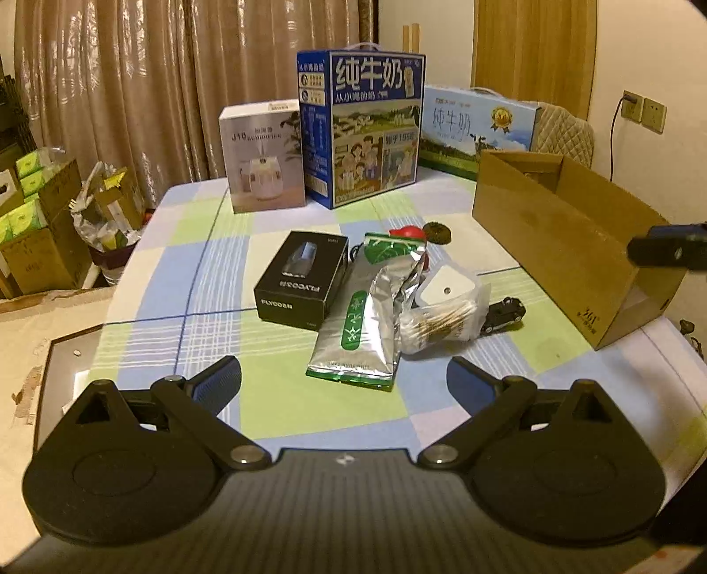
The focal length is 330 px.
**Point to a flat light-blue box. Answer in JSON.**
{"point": [479, 128]}

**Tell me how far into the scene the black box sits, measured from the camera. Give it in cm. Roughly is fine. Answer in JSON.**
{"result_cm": 35}

